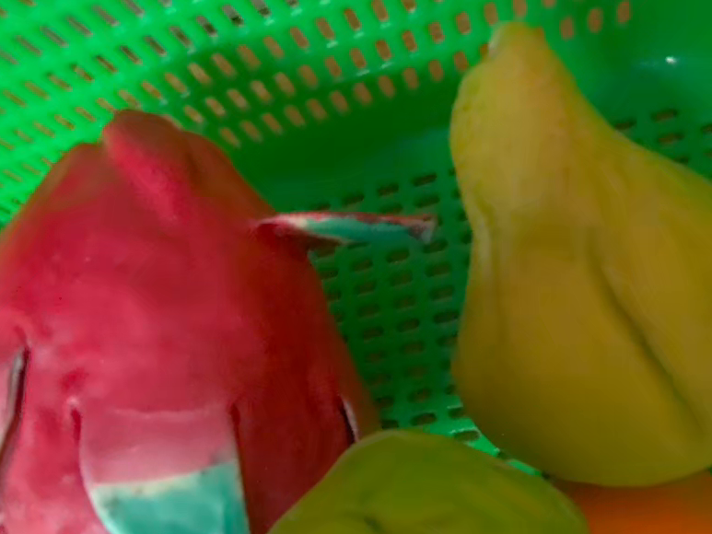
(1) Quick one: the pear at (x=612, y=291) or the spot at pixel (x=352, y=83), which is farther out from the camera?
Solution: The spot at pixel (x=352, y=83).
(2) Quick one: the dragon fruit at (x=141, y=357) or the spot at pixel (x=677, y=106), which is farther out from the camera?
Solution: The spot at pixel (x=677, y=106).
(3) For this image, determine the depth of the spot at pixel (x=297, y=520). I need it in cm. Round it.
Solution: 8 cm.
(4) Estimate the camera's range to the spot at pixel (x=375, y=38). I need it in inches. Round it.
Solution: 6 in.
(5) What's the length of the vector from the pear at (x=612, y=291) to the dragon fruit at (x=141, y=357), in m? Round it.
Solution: 0.08 m.
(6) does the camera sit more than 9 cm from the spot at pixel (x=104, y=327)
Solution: Yep.
